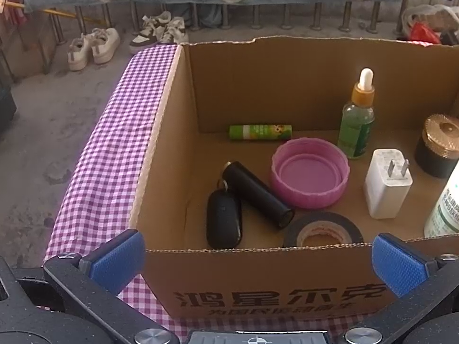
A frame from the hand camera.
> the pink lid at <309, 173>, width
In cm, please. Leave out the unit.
6.6
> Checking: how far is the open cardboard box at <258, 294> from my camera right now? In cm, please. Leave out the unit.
20.1
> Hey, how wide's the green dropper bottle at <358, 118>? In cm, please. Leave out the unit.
2.9
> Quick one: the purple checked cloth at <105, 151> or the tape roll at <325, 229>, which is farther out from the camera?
purple checked cloth
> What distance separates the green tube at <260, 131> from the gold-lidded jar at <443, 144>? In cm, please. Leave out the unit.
17.8
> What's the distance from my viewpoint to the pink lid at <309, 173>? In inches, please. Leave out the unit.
12.4
